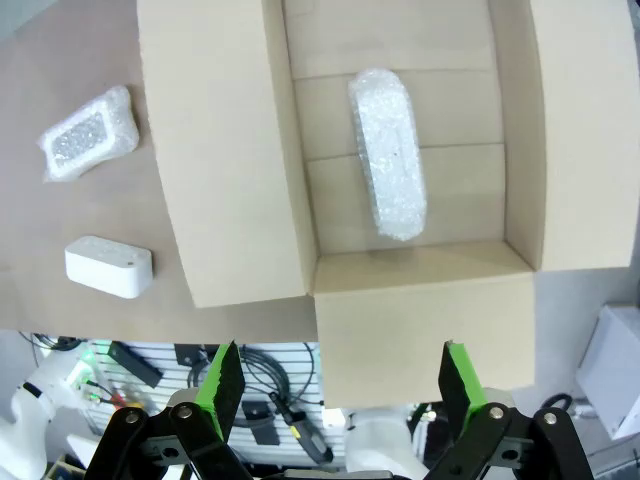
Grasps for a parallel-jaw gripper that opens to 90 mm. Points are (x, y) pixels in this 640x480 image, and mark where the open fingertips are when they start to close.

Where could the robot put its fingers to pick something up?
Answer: [[357, 158], [424, 147]]

